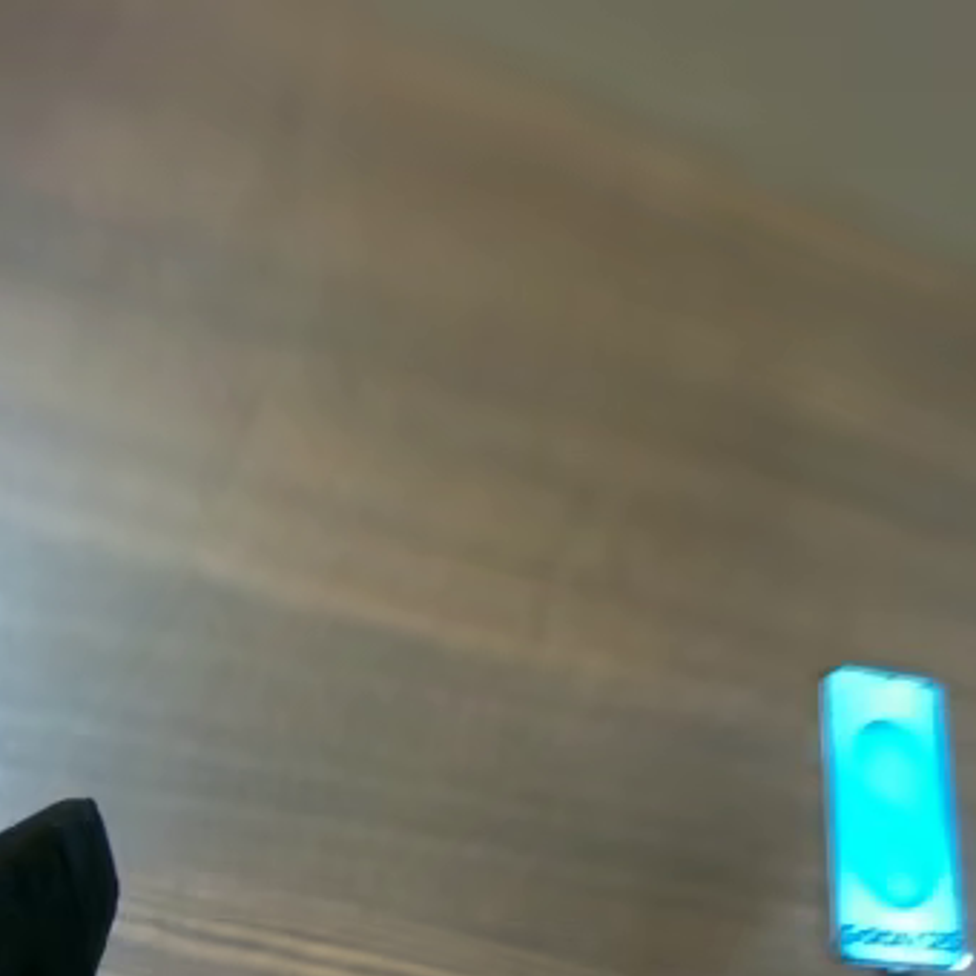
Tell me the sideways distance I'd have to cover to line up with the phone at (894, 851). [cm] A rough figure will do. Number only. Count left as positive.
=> -16
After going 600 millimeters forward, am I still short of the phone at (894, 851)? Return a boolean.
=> false
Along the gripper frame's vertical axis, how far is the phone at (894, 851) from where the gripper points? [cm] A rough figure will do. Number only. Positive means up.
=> -28
